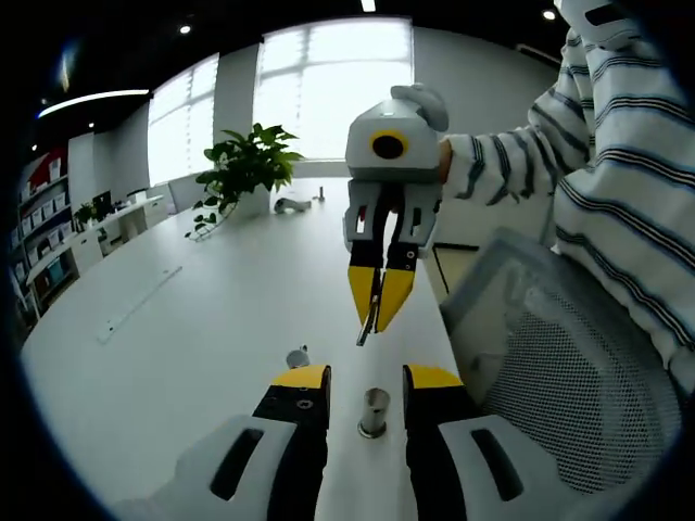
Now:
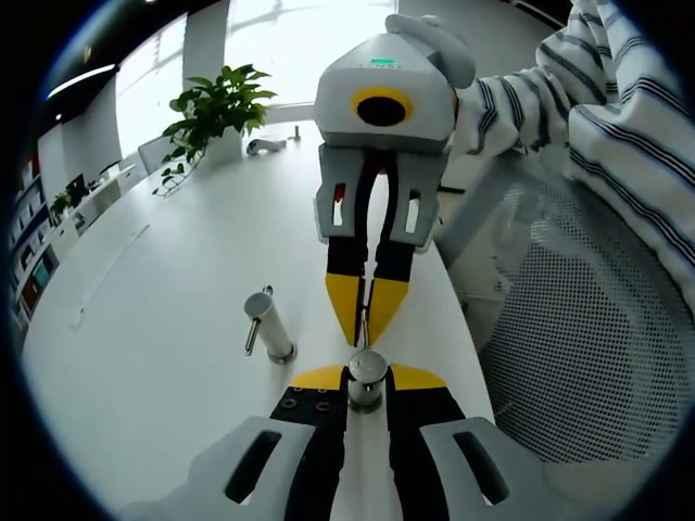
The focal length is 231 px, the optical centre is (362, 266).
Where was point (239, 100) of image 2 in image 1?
[269, 158]
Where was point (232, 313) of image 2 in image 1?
[265, 361]
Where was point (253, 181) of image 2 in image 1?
[281, 241]
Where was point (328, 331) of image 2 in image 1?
[346, 383]
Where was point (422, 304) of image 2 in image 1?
[426, 365]
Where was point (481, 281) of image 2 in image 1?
[480, 345]
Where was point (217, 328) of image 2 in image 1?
[251, 372]
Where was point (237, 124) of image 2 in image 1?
[266, 182]
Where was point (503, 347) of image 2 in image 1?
[496, 401]
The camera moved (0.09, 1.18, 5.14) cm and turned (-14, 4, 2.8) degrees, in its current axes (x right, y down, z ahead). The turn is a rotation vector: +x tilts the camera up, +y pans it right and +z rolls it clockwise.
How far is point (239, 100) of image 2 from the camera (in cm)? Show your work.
In image 1: (269, 158)
Lens distortion: too large to triangulate
Depth ≈ 52.8 cm
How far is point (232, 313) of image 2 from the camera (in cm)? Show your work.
In image 1: (265, 361)
Lens distortion: too large to triangulate
Depth ≈ 20.1 cm
